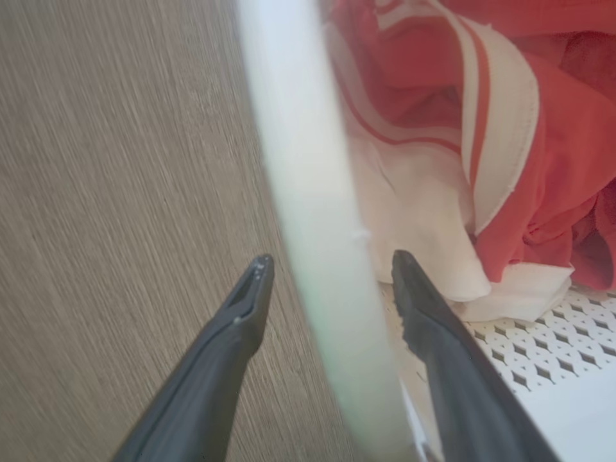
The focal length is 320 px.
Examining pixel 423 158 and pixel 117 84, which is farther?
pixel 117 84

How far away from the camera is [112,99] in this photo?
188 millimetres

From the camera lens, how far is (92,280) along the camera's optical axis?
218 mm

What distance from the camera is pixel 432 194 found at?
0.430 feet

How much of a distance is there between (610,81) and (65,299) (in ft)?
1.116

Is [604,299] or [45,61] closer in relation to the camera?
[604,299]

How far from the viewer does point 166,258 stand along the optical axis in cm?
21.8

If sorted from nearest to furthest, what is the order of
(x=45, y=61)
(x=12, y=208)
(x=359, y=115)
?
(x=359, y=115) → (x=45, y=61) → (x=12, y=208)

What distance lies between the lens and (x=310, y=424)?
26.8 centimetres

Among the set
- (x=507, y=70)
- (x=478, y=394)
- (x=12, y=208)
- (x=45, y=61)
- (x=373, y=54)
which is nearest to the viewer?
(x=478, y=394)

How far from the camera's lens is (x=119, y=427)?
25.4 centimetres

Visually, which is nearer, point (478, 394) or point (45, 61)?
point (478, 394)

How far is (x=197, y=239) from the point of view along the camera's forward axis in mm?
215

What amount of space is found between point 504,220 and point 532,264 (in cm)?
5.3

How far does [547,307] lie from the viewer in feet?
0.497

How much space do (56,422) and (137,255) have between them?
0.154 meters

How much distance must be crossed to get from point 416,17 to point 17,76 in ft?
0.706

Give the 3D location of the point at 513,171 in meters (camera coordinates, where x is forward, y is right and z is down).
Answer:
(0.099, 0.069, -0.020)

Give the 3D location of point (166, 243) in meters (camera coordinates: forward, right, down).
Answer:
(0.215, -0.091, 0.008)

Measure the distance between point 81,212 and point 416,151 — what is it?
20.1 cm

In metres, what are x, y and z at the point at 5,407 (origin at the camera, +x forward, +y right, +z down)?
(0.243, -0.221, 0.130)

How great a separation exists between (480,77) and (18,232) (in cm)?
26.4

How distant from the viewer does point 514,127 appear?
0.299ft
